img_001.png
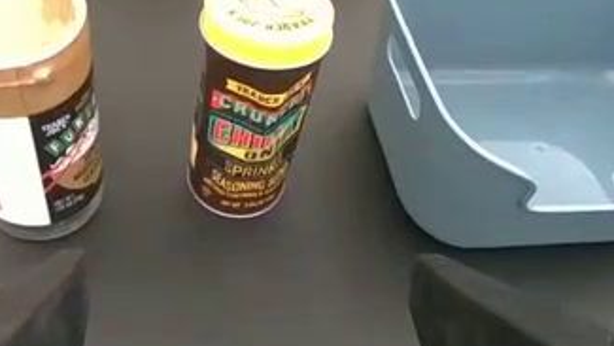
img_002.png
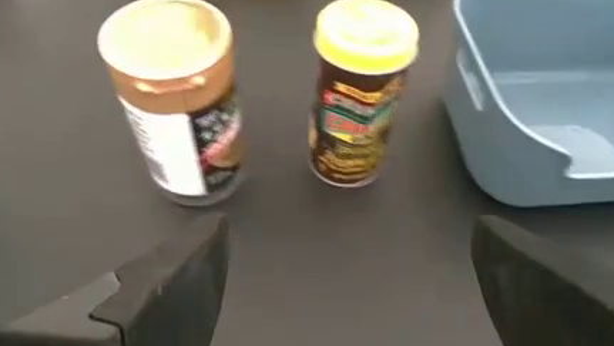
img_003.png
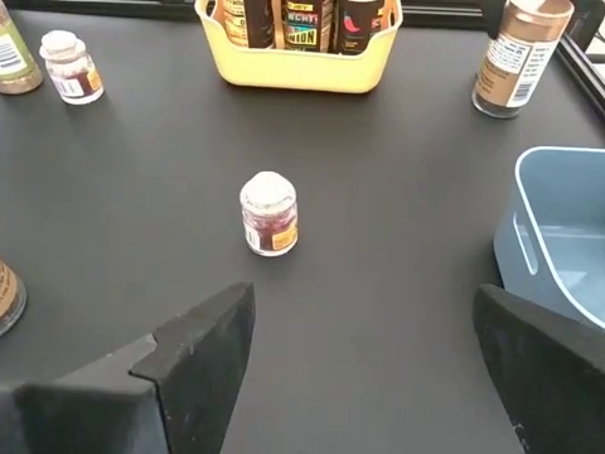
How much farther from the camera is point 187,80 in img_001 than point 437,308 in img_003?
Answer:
2.2 inches.
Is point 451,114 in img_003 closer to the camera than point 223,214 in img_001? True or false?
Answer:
False.
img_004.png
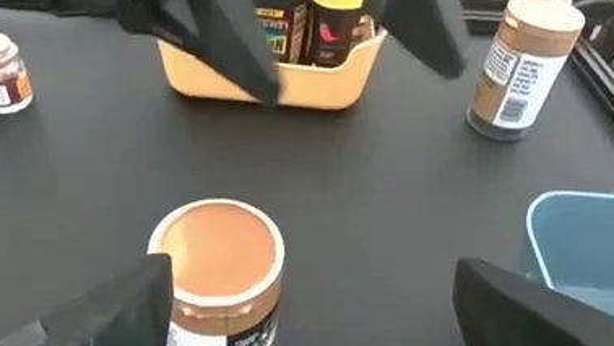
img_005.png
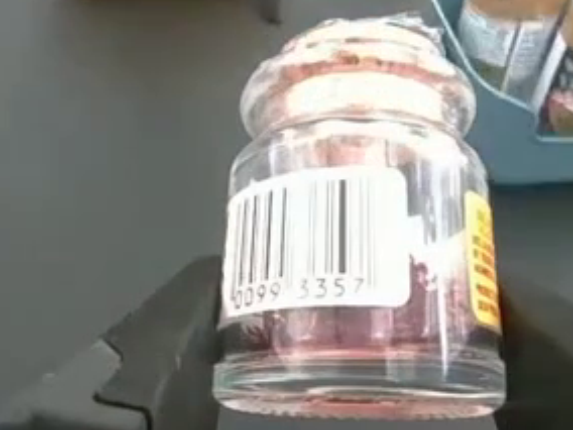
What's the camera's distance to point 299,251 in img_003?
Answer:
12.6 inches.
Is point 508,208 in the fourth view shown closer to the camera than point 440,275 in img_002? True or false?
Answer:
False.
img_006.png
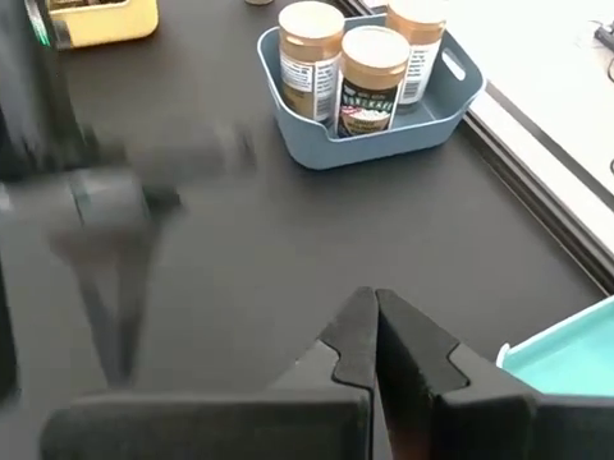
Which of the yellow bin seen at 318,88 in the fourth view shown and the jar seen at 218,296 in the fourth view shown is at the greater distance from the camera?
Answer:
The yellow bin.
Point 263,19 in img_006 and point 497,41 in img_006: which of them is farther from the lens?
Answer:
Point 497,41 in img_006.
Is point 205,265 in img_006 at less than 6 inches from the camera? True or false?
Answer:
False.
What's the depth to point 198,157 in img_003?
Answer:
15.2 inches.
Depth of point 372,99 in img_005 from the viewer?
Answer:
3.7 inches.
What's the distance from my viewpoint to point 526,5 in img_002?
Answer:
12.4 inches.
